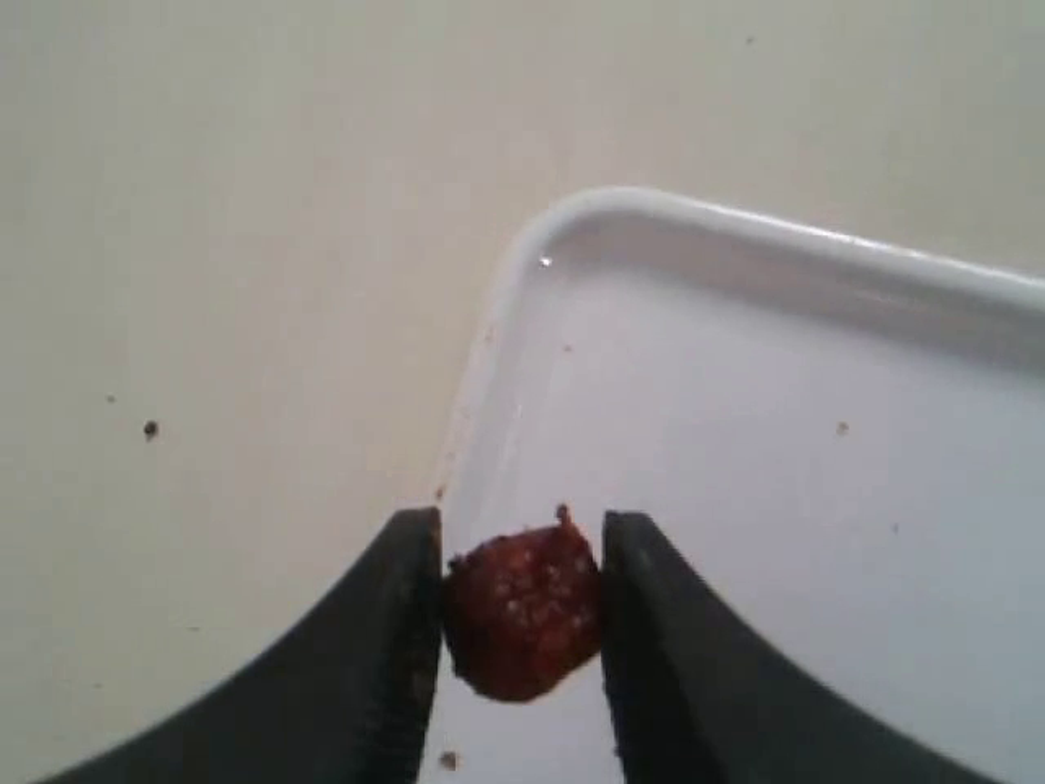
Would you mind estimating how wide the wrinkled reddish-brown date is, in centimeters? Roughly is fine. 2
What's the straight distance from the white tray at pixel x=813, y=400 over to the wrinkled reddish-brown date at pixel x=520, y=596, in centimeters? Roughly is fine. 10
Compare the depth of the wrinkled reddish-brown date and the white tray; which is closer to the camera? wrinkled reddish-brown date
